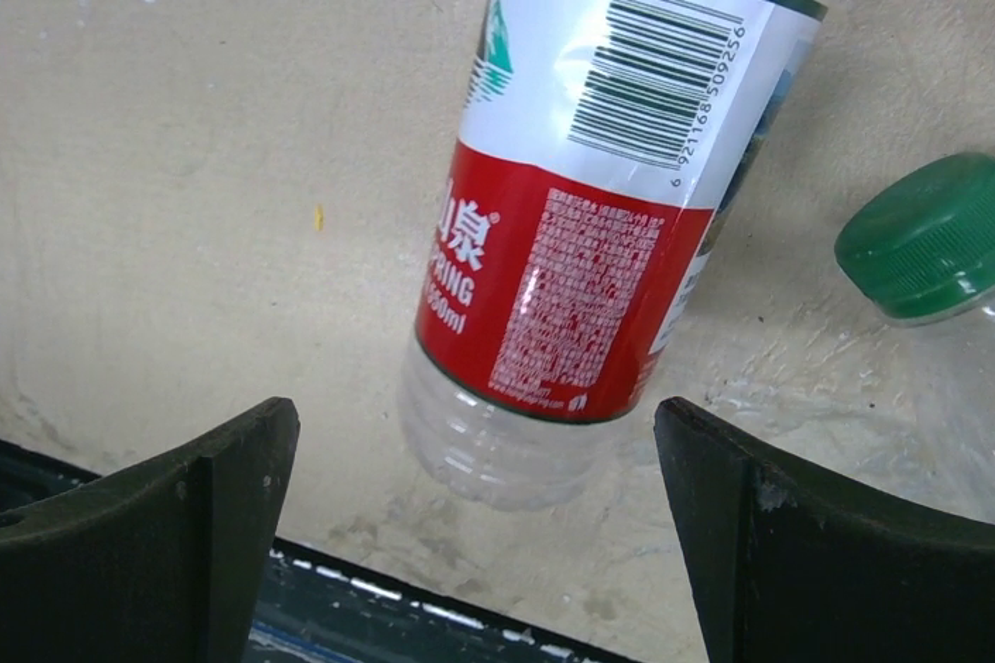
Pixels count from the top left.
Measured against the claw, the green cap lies right.
